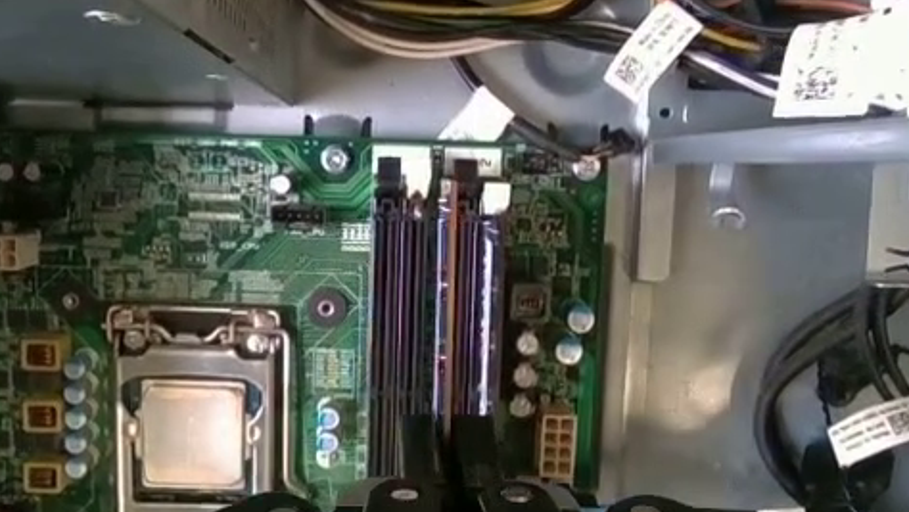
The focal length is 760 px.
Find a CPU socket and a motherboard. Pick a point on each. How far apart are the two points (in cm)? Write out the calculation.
CPU socket: pixel (204, 372), depth ≈ 22.0 cm
Motherboard: pixel (68, 344), depth ≈ 22.1 cm
Gap across the image ≈ 4.1 cm
Depth gap = 22.1 − 22.0 = 0.1 cm
Total distance = √(gap across the image² + depth gap²) = √(4.1² + 0.1²) = 4.1 cm
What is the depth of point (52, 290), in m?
0.222
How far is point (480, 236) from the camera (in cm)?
20.2
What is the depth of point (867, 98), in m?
0.109
